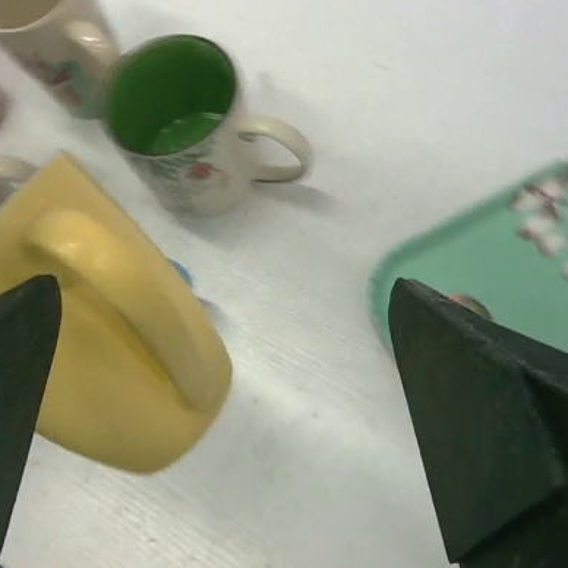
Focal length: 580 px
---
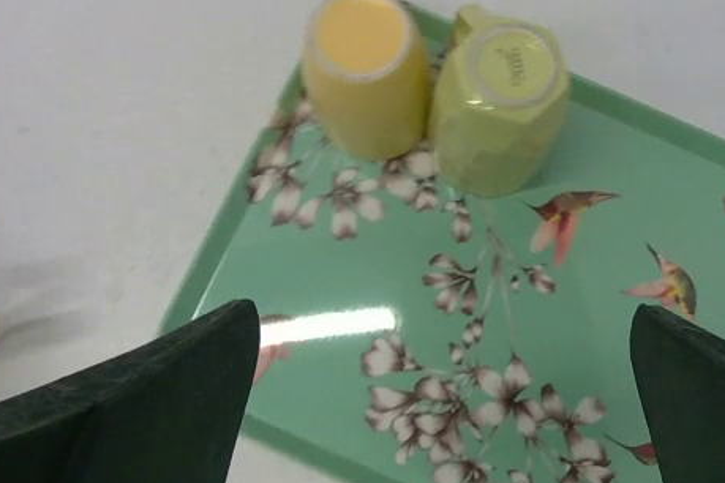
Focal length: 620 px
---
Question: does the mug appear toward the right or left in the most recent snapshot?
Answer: right

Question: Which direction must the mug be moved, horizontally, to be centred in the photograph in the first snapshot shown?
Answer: right

